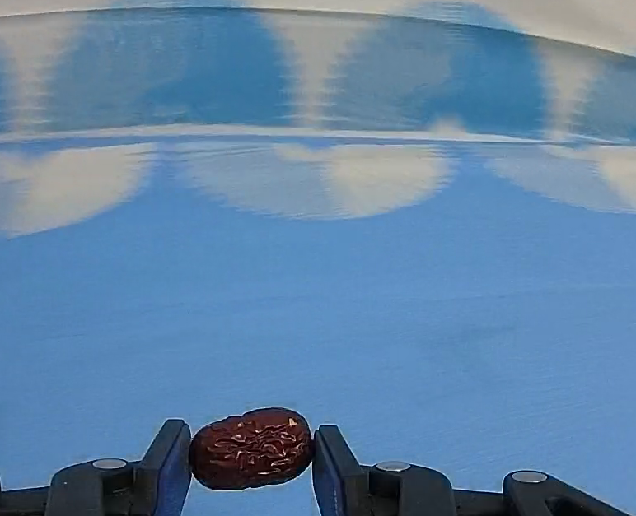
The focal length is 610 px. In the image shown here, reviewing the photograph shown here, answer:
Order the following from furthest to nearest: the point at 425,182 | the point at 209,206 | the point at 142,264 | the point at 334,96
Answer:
the point at 334,96 → the point at 425,182 → the point at 209,206 → the point at 142,264

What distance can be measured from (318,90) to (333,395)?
0.38 meters

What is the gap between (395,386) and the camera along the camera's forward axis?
1.201ft

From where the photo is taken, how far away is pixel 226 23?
1.956 ft

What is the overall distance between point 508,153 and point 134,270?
414 mm

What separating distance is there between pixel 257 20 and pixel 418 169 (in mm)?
222

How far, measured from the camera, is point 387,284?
452 mm

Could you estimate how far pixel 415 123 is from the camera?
66.7cm

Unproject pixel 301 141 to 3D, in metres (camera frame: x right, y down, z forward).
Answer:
(-0.017, -0.122, 0.641)

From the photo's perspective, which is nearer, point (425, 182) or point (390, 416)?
point (390, 416)

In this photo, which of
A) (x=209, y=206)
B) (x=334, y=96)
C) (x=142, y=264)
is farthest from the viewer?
(x=334, y=96)

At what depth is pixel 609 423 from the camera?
0.34 metres

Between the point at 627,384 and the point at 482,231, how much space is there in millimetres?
194

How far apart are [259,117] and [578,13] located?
394mm

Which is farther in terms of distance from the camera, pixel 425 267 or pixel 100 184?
pixel 100 184

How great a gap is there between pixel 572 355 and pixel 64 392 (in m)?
0.33

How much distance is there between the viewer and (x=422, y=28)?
62.6 cm

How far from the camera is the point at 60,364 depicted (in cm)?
37.0

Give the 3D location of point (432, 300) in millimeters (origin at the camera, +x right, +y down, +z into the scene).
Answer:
(82, 30, 436)

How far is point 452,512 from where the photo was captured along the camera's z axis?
3.21 inches

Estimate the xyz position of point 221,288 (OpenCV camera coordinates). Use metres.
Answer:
(-0.070, 0.022, 0.443)

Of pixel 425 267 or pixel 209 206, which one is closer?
pixel 425 267

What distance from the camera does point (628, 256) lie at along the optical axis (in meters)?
0.49
